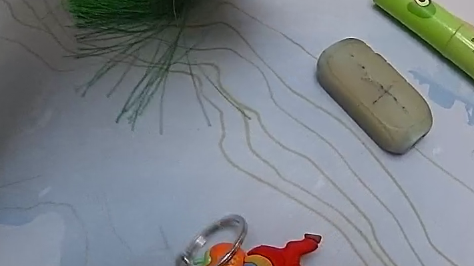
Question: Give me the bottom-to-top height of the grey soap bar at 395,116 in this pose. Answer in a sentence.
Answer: It stands 1.6 cm high.

